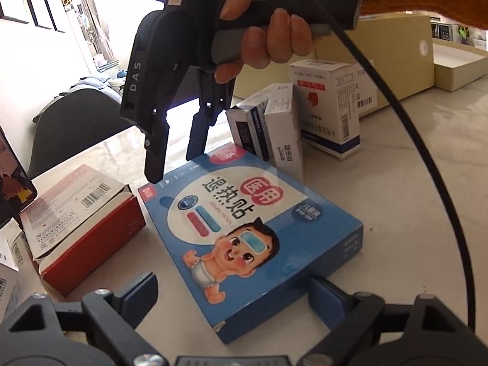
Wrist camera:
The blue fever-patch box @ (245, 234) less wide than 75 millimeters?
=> No.
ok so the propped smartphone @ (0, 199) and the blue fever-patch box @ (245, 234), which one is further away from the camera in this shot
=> The propped smartphone.
